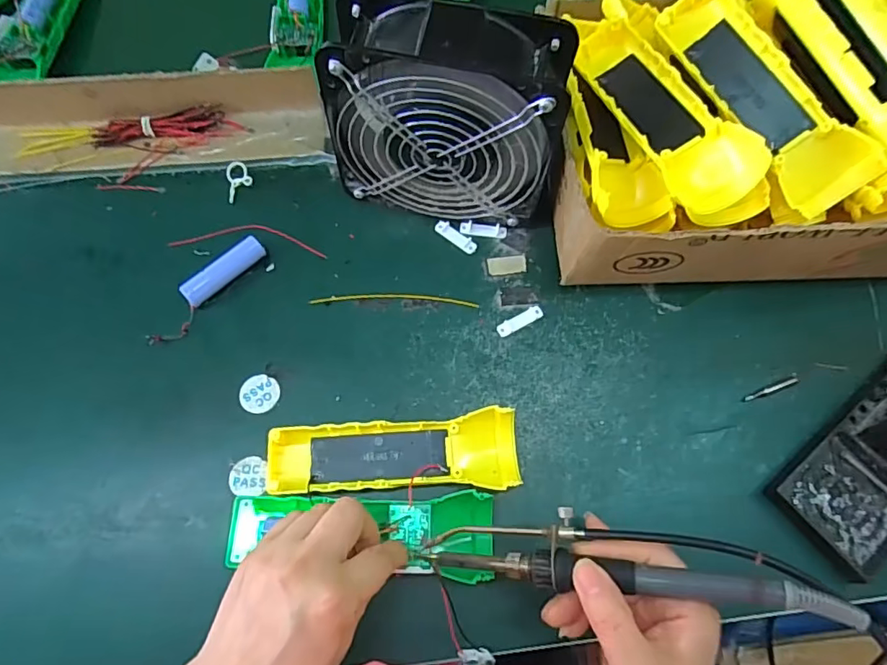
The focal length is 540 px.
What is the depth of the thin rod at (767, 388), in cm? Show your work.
Opposite edges: (742, 401), (798, 377)
Actual span ≈ 4.4 cm
Span in pixels = √((798 − 742)² + (401 − 377)²) = 61 px
Depth = focal length × actual span / span in pixels = 540 × 4.4 / 61 = 39.0 cm
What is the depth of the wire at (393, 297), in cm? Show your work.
Opposite edges: (310, 300), (475, 303)
Actual span ≈ 12.6 cm
Span in pixels = √((475 − 310)² + (303 − 300)²) = 165 px
Depth = focal length × actual span / span in pixels = 540 × 12.6 / 165 = 41.2 cm
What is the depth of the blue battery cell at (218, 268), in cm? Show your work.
Opposite edges: (184, 299), (260, 242)
Actual span ≈ 7.1 cm
Span in pixels = √((260 − 184)² + (299 − 242)²) = 95 px
Depth = focal length × actual span / span in pixels = 540 × 7.1 / 95 = 40.4 cm
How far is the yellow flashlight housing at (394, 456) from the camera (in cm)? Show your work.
Opposite edges: (267, 452), (516, 447)
Actual span ≈ 16.7 cm
Span in pixels = √((516 − 267)² + (452 − 447)²) = 249 px
Depth = focal length × actual span / span in pixels = 540 × 16.7 / 249 = 36.2 cm
